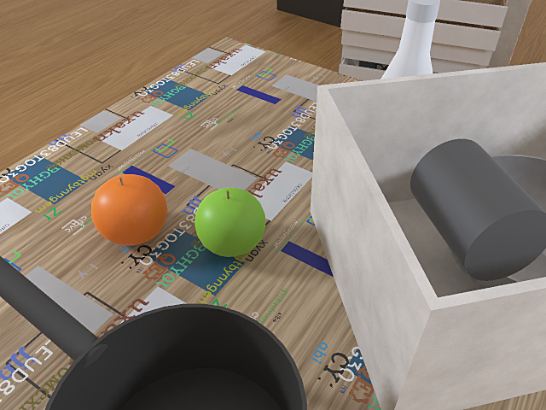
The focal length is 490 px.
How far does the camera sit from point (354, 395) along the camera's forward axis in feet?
1.389

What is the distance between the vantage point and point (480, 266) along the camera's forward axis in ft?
1.170

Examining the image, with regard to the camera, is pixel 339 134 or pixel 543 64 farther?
pixel 543 64

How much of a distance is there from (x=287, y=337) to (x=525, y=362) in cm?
20.5

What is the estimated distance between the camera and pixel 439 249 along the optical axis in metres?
0.537

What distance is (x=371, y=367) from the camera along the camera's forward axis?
1.393 ft

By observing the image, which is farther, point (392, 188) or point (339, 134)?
point (392, 188)

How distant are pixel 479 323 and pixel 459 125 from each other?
283 mm

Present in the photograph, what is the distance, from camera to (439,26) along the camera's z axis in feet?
6.417

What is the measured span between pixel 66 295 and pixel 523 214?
0.426m

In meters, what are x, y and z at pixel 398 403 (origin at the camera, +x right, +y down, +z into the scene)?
(0.097, 0.152, 0.372)

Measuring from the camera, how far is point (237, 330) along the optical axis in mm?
388

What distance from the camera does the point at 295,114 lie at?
73.5 cm

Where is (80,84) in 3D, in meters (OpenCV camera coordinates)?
(-0.885, -0.553, 2.308)

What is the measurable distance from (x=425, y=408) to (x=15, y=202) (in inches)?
20.05

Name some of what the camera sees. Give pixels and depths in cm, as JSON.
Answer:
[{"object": "mug", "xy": [479, 210], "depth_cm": 34.1}]

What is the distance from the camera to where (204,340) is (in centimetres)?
41.0

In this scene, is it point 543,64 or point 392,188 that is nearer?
point 543,64
